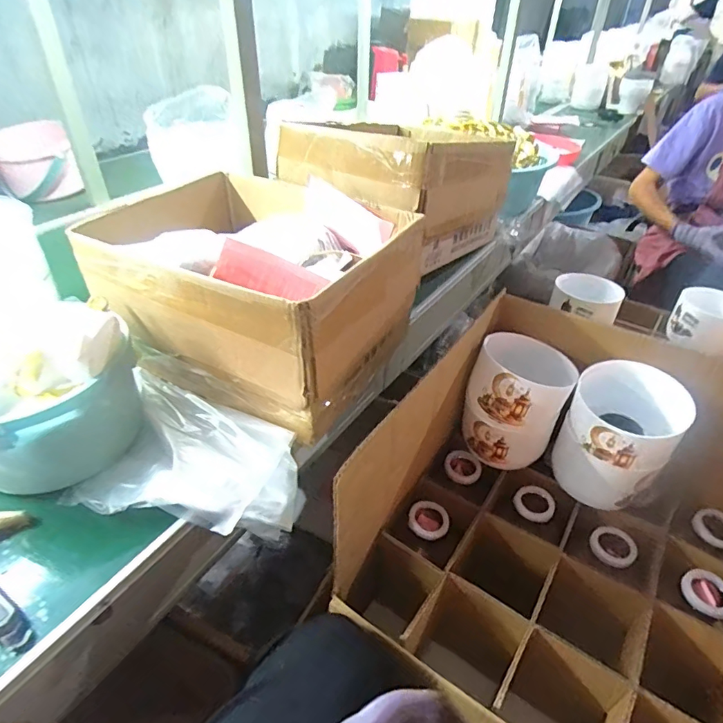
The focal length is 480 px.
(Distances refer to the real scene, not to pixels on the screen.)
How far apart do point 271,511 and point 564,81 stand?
227.3cm

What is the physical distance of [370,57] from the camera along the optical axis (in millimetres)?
1650

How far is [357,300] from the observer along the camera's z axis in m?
0.54

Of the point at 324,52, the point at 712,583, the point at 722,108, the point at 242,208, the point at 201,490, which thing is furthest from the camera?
the point at 324,52

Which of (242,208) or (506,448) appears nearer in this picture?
(506,448)

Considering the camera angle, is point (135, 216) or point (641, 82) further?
point (641, 82)

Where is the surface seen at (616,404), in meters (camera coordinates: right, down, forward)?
(0.348, 0.059, 0.655)

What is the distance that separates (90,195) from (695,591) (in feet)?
3.88

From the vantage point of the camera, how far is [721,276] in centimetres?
119.7

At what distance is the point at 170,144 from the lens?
840 mm

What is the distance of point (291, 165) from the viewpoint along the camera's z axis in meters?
0.78

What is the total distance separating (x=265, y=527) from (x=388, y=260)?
332mm

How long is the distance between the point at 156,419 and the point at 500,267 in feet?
3.04

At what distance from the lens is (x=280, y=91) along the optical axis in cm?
231.5

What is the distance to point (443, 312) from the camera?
3.206 feet

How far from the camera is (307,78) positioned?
243.1cm

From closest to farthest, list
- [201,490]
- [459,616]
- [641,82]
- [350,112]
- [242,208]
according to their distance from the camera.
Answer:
[201,490], [459,616], [242,208], [350,112], [641,82]

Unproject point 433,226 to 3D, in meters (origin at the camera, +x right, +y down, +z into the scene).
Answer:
(0.109, -0.206, 0.735)

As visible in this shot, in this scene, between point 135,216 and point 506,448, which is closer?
point 135,216

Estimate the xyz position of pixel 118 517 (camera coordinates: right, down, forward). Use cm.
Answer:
(-24.8, 15.9, 49.1)

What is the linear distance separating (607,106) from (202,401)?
212.5 cm

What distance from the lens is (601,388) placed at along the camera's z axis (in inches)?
26.04

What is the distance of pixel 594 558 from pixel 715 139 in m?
1.13
